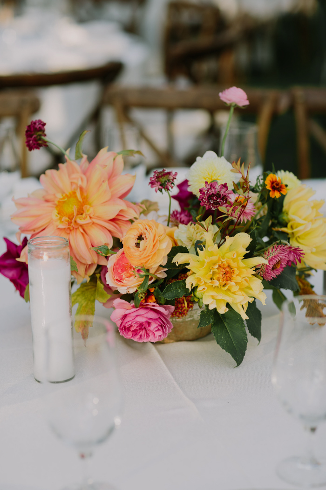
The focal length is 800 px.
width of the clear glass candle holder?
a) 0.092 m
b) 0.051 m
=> b
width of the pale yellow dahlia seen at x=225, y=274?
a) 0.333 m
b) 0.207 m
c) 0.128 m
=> c
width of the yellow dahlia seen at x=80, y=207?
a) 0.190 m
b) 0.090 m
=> a
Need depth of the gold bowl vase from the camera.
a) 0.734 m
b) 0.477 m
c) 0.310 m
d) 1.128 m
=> d
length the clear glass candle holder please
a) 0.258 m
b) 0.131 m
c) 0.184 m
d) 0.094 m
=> c
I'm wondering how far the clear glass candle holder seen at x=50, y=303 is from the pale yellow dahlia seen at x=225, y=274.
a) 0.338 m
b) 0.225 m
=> b
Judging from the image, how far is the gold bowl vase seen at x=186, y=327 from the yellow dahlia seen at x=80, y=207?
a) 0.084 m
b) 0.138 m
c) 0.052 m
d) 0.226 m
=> d
